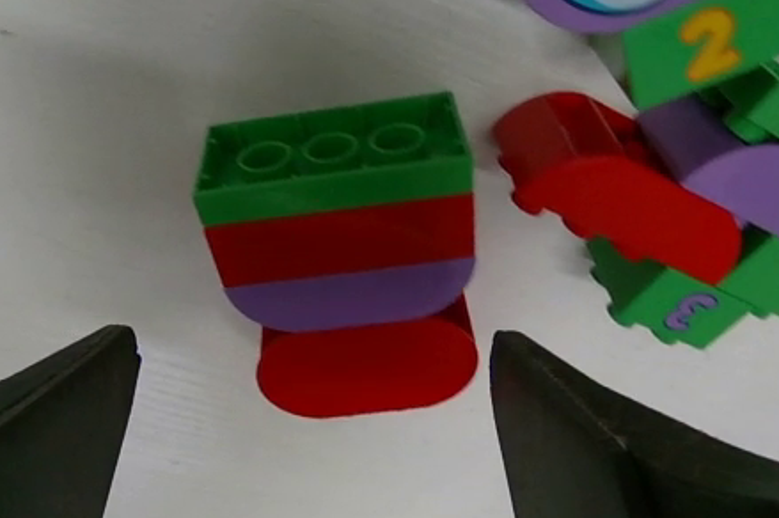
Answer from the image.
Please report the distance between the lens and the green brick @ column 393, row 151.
16.0 centimetres
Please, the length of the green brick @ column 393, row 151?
6.2 centimetres
